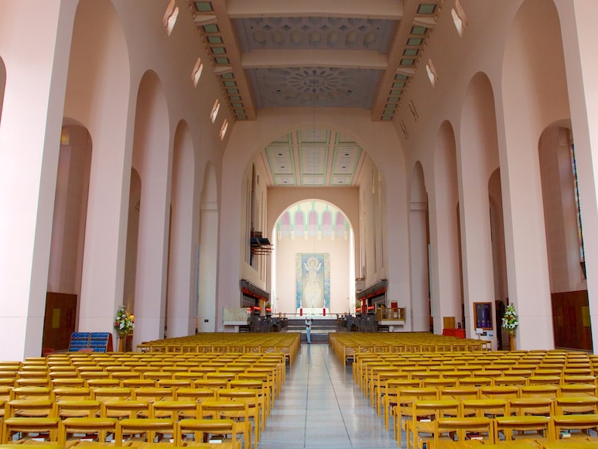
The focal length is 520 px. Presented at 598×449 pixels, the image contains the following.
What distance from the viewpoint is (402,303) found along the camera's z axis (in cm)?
2158

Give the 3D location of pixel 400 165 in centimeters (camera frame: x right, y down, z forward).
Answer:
(445, -260, 2257)

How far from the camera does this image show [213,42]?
16039 millimetres

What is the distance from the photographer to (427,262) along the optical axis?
827 inches

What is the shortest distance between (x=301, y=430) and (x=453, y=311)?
11806mm

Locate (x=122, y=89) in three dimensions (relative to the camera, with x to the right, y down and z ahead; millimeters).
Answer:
(-3650, -2799, 10897)

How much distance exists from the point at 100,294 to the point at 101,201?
6.02ft

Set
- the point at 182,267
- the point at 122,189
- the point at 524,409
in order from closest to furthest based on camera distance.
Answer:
the point at 524,409
the point at 122,189
the point at 182,267

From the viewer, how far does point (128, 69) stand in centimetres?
1089

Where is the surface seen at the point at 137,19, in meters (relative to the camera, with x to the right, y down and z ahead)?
(-3.46, -4.39, 11.26)

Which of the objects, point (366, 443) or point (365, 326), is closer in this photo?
point (366, 443)

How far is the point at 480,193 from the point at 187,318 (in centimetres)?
931

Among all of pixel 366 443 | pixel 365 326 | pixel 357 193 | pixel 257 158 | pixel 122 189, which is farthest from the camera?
pixel 357 193

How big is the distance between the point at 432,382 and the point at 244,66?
15.0 metres

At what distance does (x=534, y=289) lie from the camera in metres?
10.5

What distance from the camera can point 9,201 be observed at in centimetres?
763

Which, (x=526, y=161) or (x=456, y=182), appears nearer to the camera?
(x=526, y=161)

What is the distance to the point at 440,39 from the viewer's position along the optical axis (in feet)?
48.5

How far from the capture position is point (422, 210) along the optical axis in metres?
21.2

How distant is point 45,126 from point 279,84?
13999 mm

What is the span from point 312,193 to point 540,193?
25.9m

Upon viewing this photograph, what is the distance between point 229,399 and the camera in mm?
4406
